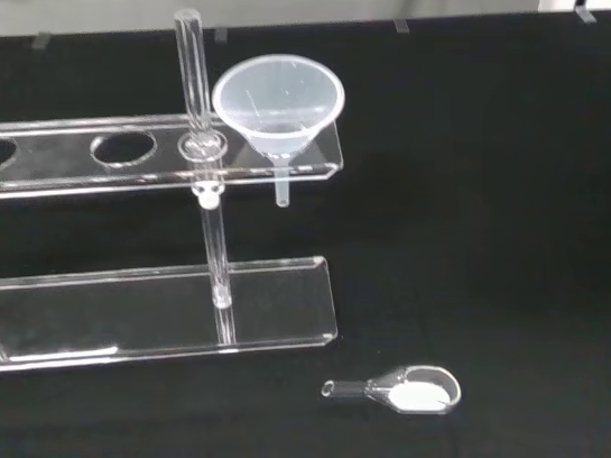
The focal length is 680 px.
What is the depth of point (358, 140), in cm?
80.7
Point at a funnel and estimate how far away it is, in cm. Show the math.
Location: (279, 109)
Edge pixels: (249, 144), (340, 82)
Size in pixels = √((340 − 249)² + (144 − 82)²) = 110 px
Real size ≈ 7.9 cm
Distance = focal length × real size / size in pixels = 680 × 7.9 / 110 = 48.8 cm
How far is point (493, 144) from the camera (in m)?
0.797
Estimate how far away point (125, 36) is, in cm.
101.2
